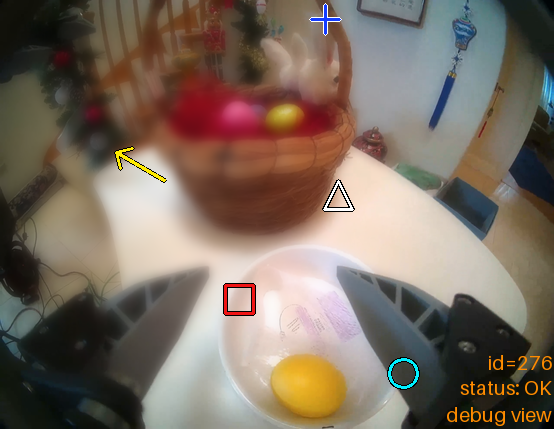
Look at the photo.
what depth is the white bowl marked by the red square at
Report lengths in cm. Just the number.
16.4
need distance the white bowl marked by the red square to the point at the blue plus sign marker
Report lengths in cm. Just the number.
27.3
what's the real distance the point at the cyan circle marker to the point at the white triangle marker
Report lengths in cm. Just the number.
28.4
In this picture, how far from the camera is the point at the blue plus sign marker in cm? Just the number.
17.9
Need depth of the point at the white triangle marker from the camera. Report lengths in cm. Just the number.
32.4
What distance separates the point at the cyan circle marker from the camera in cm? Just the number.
5.7
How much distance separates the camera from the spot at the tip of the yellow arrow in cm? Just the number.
95.6
